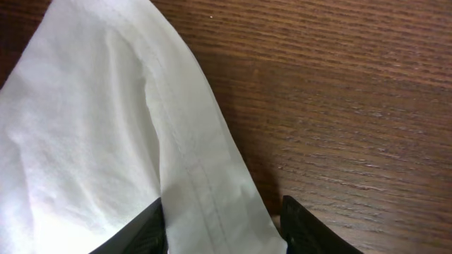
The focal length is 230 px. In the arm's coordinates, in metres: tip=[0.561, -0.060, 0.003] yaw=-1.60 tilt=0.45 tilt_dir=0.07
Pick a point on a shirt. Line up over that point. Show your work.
Shirt: pixel (205, 183)
Spot straight below the gripper: (225, 206)
Error right in the image ≈ -0.008 m
Error up in the image ≈ 0.010 m
Image right, in the arm's axes = (cos(yaw), sin(yaw)) = (cos(-1.60), sin(-1.60)) = (-0.029, -1.000)
Image up, in the arm's axes = (-sin(yaw), cos(yaw)) = (1.000, -0.029)
Move = error right * image right + error up * image up = -0.008 * (-0.029, -1.000) + 0.010 * (1.000, -0.029) = (0.010, 0.008) m
Goal = tip + move = (0.561, -0.060) + (0.010, 0.008) = (0.571, -0.052) m
Length of the move = sqrt(0.010^2 + 0.008^2) = 0.013 m
Lined up before the move (within 0.02 m)? 0.013 < 0.02, so yes
